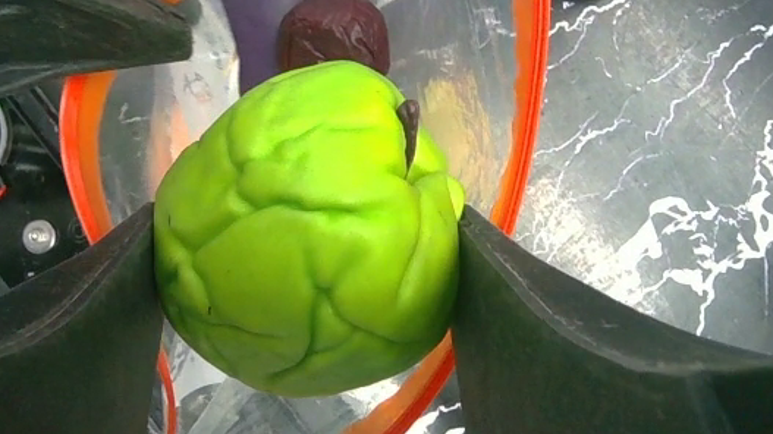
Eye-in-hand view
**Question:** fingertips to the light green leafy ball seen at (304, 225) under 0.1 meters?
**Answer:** Yes

